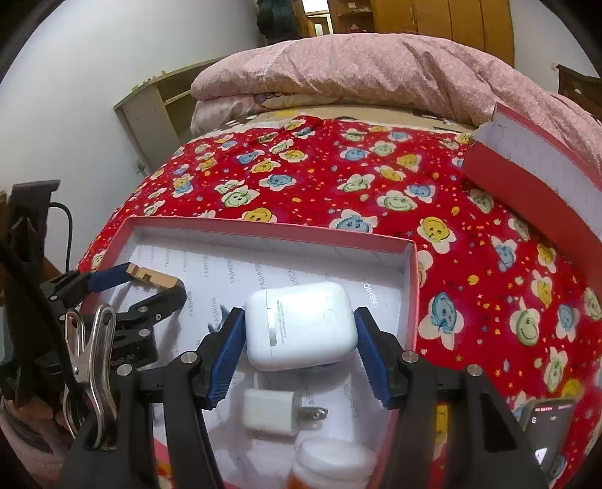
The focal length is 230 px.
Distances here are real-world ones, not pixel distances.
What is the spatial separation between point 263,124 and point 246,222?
0.353 metres

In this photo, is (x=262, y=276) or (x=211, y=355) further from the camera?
(x=262, y=276)

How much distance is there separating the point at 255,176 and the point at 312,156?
0.084 m

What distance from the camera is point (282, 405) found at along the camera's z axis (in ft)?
0.325

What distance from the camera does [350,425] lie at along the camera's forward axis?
10.5cm

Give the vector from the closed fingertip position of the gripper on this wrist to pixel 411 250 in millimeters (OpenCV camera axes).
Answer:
(65, -38, 0)

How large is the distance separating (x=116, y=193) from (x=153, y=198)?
1.181 metres

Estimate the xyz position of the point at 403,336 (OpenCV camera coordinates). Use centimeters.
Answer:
(5.8, 4.7, 11.6)

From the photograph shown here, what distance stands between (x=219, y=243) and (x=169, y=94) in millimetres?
1387

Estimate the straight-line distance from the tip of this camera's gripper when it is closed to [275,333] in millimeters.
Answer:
30

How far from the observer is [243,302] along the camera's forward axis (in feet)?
0.531

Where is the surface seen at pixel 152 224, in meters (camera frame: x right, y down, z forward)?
(-0.151, -0.029, 0.201)

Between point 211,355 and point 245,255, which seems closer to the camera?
point 211,355

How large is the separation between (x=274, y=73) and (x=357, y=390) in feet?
2.136

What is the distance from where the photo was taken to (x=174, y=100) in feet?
3.099

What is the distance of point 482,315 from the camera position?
0.396 ft

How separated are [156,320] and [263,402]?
0.091 metres

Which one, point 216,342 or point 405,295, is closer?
point 216,342

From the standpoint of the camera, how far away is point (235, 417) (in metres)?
0.119

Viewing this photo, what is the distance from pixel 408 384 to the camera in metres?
0.063

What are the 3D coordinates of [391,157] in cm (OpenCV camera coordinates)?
(11.9, -12.6, 27.2)

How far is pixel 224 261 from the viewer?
0.607ft

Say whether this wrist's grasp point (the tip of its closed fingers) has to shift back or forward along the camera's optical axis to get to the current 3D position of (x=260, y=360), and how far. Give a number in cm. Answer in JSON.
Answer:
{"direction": "back", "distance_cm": 3.2}

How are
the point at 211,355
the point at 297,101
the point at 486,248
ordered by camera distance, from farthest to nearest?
the point at 297,101, the point at 486,248, the point at 211,355

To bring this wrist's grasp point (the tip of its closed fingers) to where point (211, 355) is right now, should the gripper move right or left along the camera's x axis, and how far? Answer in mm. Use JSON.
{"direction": "left", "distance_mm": 35}

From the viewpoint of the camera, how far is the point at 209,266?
0.185 metres

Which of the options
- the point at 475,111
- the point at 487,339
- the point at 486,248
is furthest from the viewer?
the point at 475,111
